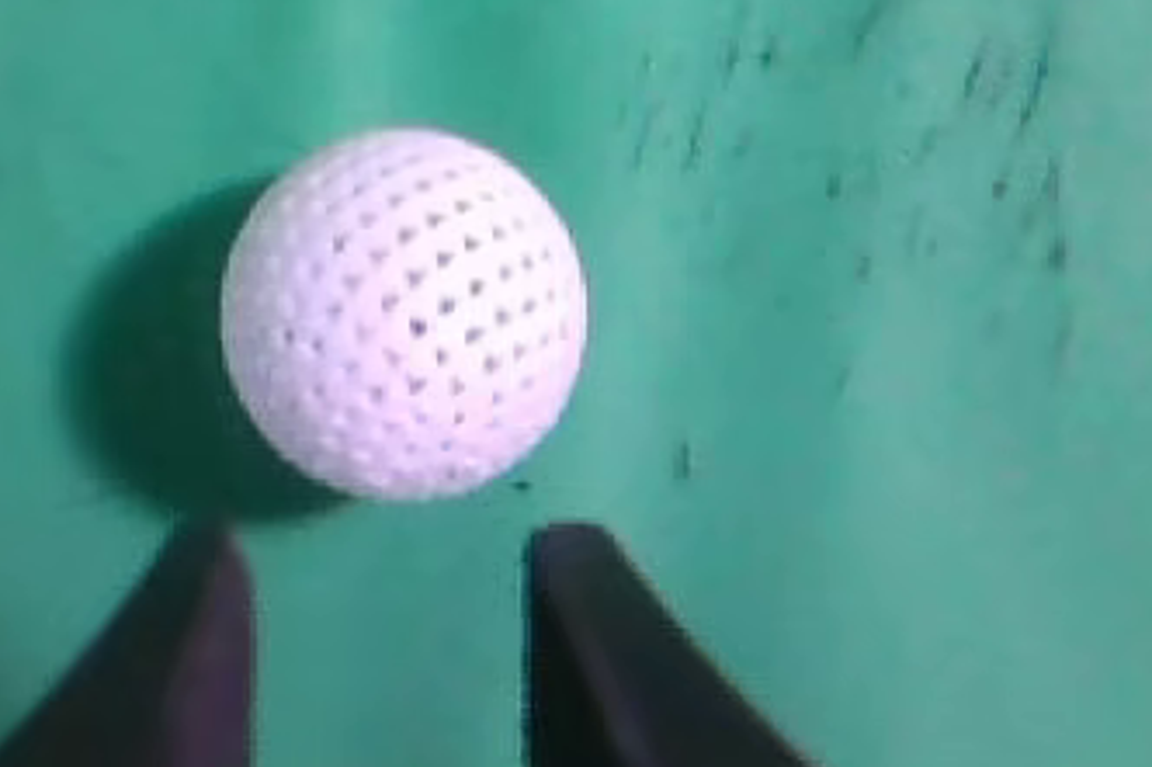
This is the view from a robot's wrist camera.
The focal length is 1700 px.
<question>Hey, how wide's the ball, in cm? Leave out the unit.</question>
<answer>4.0</answer>
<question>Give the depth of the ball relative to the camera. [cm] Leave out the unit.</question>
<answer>17.2</answer>
